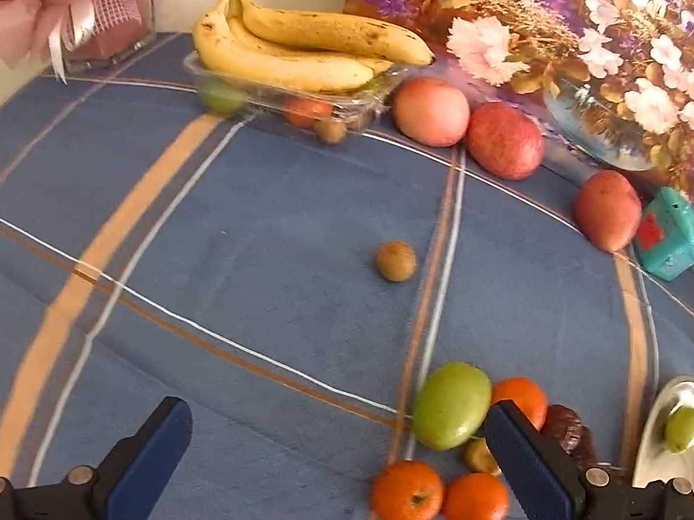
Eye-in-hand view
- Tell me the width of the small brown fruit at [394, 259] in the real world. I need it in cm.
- About 2.6 cm.
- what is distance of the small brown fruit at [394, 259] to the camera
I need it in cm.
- About 21.5 cm.
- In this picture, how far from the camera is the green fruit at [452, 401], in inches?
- About 6.5 in.
